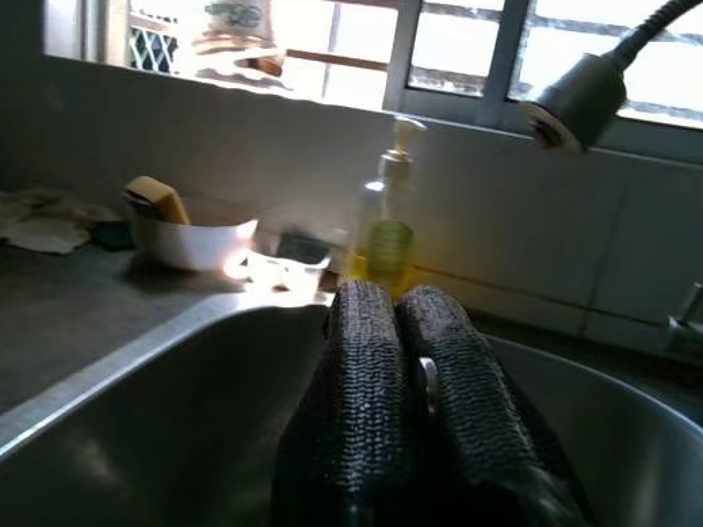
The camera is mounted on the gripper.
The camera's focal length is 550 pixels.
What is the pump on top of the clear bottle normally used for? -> Dispensing liquid, such as soap
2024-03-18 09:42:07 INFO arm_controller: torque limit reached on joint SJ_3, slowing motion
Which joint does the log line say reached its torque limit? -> SJ_3
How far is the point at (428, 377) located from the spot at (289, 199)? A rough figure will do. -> Around 57 cm, point to point.
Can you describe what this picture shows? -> Two dark, textured gripper fingers reach over a metal sink, with a pump bottle and white containers behind it beneath a bright window.
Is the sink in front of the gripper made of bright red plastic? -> No, the sink is grey metal.
